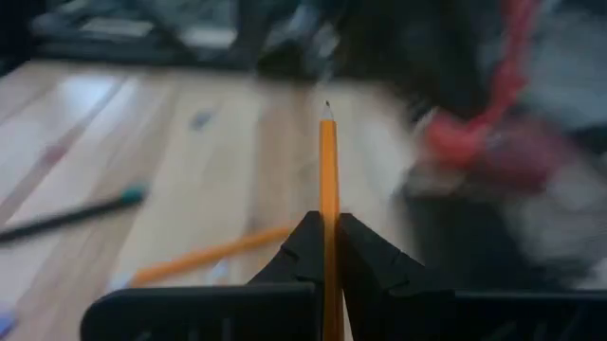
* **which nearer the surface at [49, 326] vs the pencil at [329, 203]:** the pencil at [329, 203]
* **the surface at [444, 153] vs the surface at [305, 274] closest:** the surface at [305, 274]
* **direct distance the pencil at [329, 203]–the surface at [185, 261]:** 16 cm
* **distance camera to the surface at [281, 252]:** 8 cm
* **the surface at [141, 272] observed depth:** 21 cm
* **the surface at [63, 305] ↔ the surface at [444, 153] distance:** 36 cm
